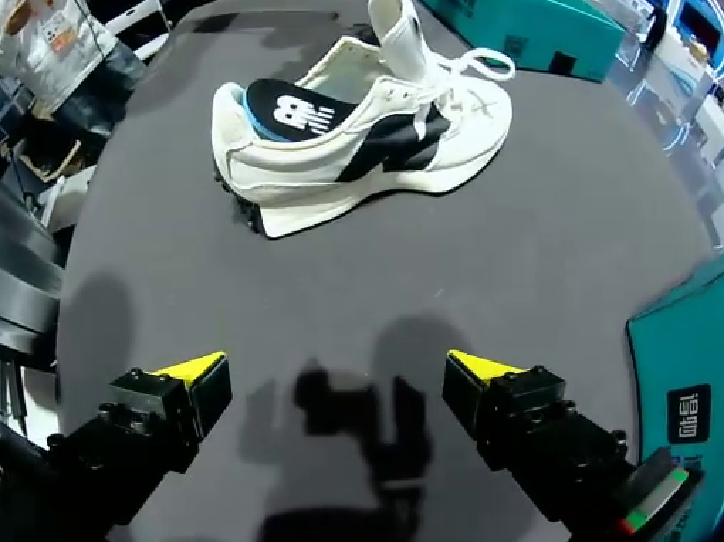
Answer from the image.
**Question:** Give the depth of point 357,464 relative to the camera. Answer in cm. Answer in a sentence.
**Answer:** It's 18.4 centimetres away.

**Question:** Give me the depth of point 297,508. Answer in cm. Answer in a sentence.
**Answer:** The camera is 17.0 centimetres from point 297,508.

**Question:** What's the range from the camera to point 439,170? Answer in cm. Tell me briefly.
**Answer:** 24.4 centimetres from the camera.

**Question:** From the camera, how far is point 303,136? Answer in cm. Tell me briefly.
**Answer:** 18.4 centimetres from the camera.

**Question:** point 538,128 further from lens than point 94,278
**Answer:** yep

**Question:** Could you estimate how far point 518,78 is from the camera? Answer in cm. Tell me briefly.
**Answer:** Approximately 34.5 centimetres.

